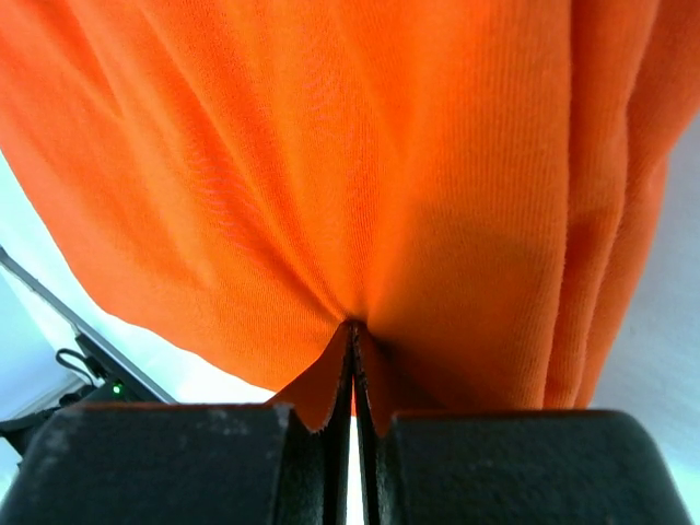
How far does the point at (370, 43) lie from the point of view of this shot? Reply in plain English.
It's 9.1 centimetres away.
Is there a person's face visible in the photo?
No, there is no face in view.
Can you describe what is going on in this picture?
A dark two-fingered gripper is pinching a piece of bright orange fabric, which is bunched into folds around the fingertips. The fabric is over a pale surface. At the lower left there is a dark device with a small green light and a cable beside a grey bar.
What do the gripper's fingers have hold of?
A piece of orange fabric
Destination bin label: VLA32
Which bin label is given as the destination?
VLA32
Can you estimate how far the point at (218, 243) is from the point at (112, 95)? Reply in plain English.
Approximately 7.2 centimetres.
